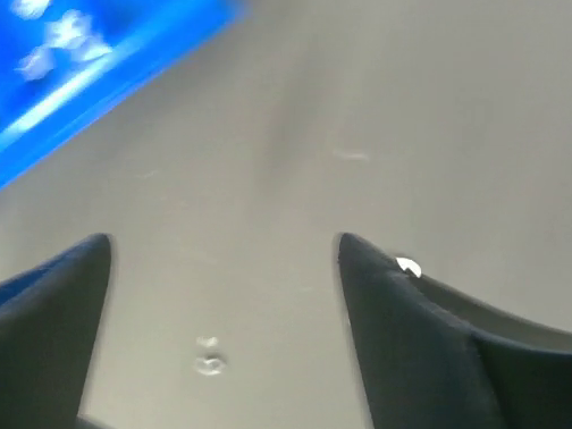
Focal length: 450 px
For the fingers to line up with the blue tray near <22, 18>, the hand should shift 16.3 centimetres to the left.
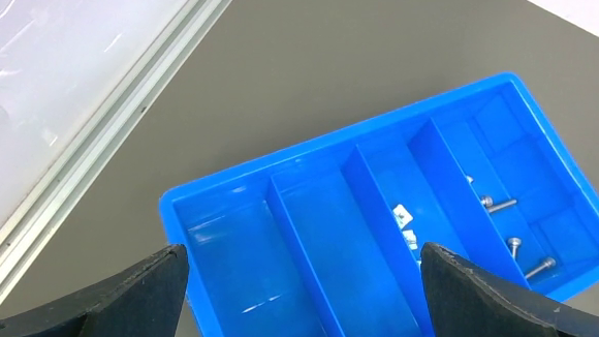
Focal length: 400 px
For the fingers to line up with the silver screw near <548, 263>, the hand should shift 24.8 centimetres to the right.
